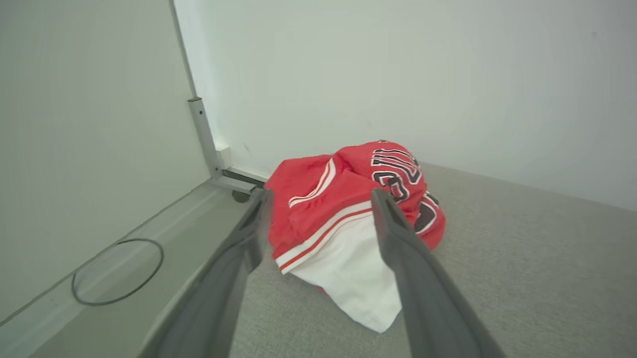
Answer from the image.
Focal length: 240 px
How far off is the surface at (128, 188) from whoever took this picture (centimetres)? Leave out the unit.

67.9

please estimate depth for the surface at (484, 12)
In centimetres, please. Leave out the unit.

43.7

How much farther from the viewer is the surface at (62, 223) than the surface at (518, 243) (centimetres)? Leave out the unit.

28.0

